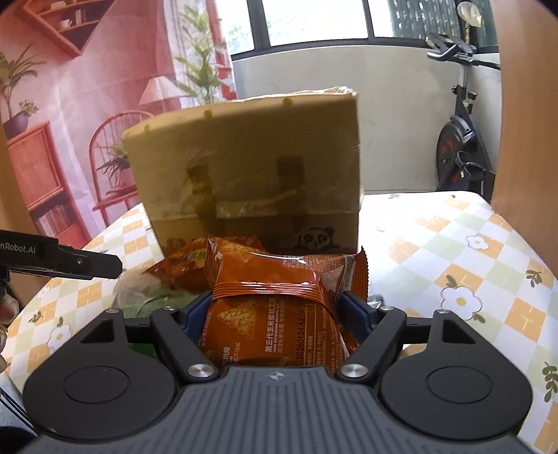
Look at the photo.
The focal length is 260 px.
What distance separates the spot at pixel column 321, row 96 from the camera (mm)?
227 millimetres
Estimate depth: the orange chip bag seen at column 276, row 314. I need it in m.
0.108 metres
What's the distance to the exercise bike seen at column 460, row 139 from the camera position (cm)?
100.4 centimetres
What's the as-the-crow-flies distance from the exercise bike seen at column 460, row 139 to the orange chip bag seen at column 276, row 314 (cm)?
136.3 centimetres
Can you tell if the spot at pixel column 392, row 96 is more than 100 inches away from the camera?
No
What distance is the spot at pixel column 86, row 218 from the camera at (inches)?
34.2 inches
